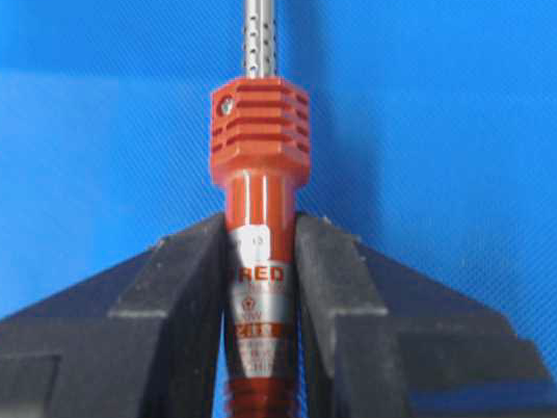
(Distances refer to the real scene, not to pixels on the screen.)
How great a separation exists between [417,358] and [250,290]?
0.073 metres

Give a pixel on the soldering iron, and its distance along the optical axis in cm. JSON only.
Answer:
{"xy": [260, 133], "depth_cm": 15.2}

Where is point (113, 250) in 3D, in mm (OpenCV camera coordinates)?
(-45, 11, 184)

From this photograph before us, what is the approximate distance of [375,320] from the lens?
87 millimetres

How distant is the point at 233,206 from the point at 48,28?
10.2cm

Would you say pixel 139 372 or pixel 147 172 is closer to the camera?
pixel 139 372

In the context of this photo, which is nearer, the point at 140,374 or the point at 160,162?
the point at 140,374

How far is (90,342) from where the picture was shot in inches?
3.19

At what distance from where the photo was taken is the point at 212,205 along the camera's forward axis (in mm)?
183

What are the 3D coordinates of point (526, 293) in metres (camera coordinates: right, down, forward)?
(0.060, 0.021, 0.166)

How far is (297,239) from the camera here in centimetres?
14.5

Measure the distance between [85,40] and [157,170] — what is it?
2.03 inches

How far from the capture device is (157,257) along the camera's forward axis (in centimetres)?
11.8

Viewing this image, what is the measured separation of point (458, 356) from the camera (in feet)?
0.257

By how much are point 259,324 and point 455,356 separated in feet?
0.235

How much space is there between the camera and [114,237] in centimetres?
18.5

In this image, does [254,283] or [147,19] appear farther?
[147,19]

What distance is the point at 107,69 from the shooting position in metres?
0.203
